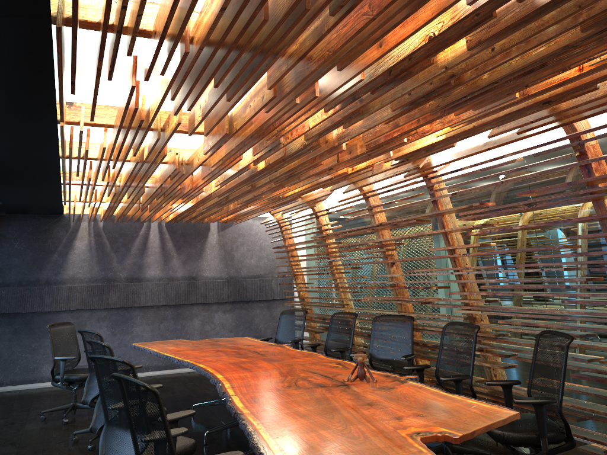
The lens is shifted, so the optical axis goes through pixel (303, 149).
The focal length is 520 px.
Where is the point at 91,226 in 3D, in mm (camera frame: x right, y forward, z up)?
(-4146, 10172, -1497)

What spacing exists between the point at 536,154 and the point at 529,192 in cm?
35

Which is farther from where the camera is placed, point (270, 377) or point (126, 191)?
point (126, 191)

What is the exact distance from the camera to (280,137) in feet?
14.9

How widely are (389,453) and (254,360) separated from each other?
354 centimetres

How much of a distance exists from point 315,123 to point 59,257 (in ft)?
25.1

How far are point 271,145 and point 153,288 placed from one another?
668 centimetres

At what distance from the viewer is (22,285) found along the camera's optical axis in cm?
947

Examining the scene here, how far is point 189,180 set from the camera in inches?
274

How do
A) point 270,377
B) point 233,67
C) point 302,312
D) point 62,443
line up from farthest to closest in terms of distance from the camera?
point 302,312 > point 62,443 > point 270,377 > point 233,67

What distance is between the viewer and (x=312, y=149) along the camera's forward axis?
5.03 meters

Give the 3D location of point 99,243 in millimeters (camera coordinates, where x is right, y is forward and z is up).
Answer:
(-3989, 10154, -1830)

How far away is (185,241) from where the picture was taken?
1083 cm

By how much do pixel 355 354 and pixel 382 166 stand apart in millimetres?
2271

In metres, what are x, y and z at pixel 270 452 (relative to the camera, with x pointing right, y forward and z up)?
(-0.18, 2.78, -1.62)

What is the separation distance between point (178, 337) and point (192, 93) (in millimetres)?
8093

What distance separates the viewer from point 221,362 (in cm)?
593

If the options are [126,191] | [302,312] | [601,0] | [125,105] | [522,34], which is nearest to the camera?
[601,0]

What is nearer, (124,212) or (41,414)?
(41,414)

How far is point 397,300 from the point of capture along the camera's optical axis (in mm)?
6781

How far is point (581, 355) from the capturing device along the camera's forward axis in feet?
14.9

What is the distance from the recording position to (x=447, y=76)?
335cm

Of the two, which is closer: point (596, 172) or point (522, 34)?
point (522, 34)
